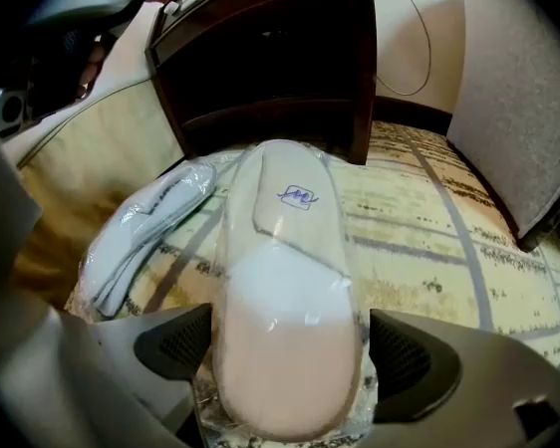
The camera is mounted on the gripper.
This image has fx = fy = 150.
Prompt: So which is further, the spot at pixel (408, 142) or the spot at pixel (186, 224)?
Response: The more distant is the spot at pixel (408, 142).

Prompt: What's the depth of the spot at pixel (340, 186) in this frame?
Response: The camera is 21.8 centimeters from the spot at pixel (340, 186).

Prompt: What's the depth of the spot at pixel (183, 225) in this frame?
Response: I'd say 21.8 centimeters.

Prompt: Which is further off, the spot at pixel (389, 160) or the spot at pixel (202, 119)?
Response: The spot at pixel (202, 119) is deeper.

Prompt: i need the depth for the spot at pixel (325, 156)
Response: The spot at pixel (325, 156) sits about 29.4 centimeters away.

